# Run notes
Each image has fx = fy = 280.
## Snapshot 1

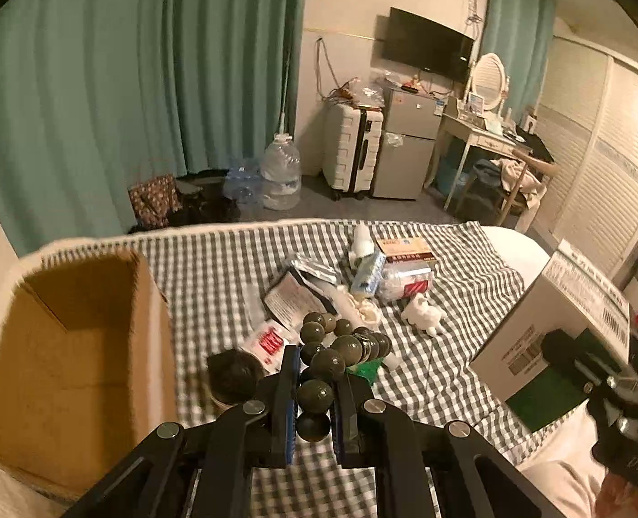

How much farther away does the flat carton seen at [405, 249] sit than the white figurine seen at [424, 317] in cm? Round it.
Compared with the white figurine seen at [424, 317], the flat carton seen at [405, 249] is farther from the lens by 10 centimeters.
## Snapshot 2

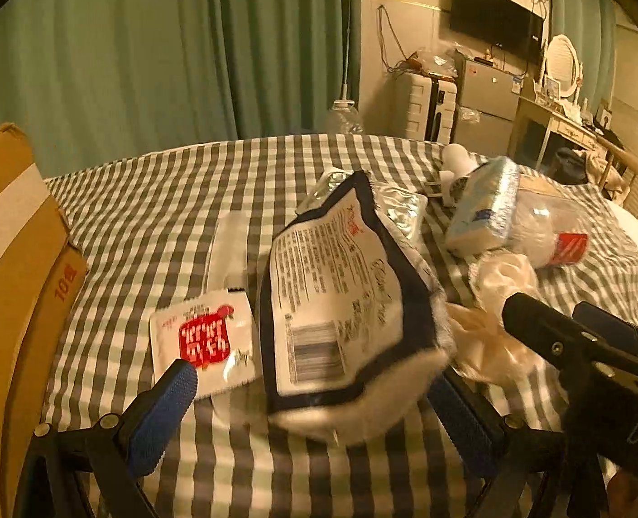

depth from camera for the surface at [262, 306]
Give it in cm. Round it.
The camera is separated from the surface at [262, 306] by 15 centimeters.
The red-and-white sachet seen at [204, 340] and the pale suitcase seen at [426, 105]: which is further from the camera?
Comparing the pale suitcase seen at [426, 105] and the red-and-white sachet seen at [204, 340], the more distant object is the pale suitcase.
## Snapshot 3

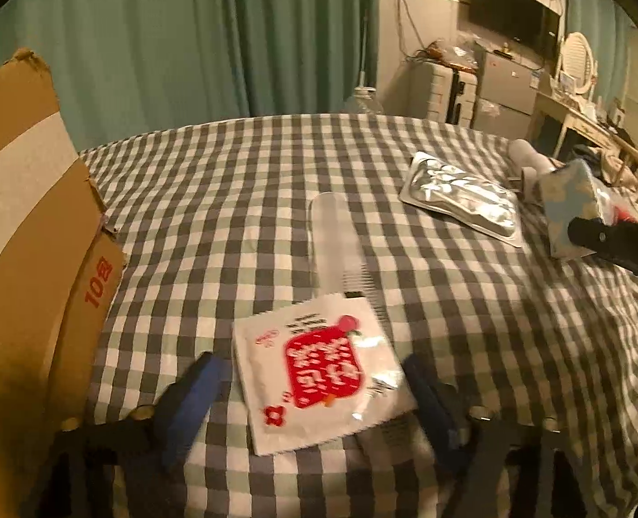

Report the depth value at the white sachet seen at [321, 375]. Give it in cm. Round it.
In camera coordinates, the white sachet seen at [321, 375] has a depth of 10 centimeters.
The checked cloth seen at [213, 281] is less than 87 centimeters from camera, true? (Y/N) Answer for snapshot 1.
Y
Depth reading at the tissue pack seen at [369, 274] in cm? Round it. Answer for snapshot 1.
The range from the camera to the tissue pack seen at [369, 274] is 42 centimeters.
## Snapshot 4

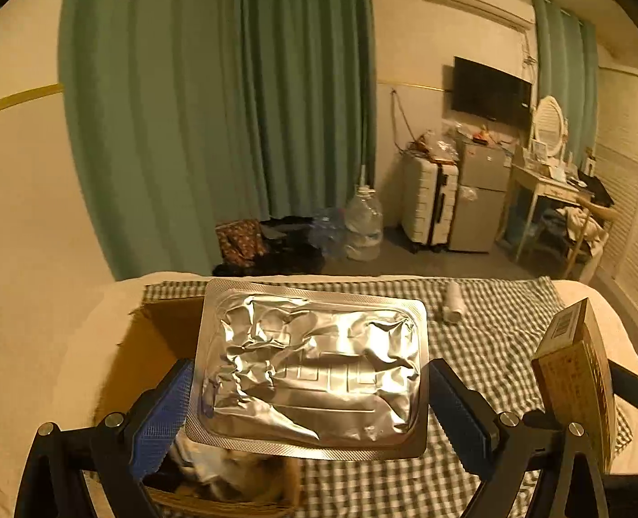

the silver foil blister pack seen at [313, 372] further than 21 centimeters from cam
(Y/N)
N
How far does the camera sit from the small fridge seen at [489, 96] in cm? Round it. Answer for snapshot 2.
Measured from the camera, the small fridge seen at [489, 96] is 113 centimeters away.
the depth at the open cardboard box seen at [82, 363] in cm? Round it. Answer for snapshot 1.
The estimated depth of the open cardboard box seen at [82, 363] from the camera is 29 centimeters.
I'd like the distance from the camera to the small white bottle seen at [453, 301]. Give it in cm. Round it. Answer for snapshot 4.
The small white bottle seen at [453, 301] sits 51 centimeters from the camera.
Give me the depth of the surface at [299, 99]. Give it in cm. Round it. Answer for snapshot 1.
Looking through the camera, the surface at [299, 99] is about 172 centimeters away.
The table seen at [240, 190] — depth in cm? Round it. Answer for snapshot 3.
In camera coordinates, the table seen at [240, 190] has a depth of 19 centimeters.
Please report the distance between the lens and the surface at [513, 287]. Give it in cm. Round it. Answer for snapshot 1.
In camera coordinates, the surface at [513, 287] has a depth of 51 centimeters.
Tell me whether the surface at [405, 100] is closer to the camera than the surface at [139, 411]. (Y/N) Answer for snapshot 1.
N
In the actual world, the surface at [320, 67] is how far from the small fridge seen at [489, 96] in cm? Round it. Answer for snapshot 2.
The estimated distance from the small fridge seen at [489, 96] to the surface at [320, 67] is 103 centimeters.
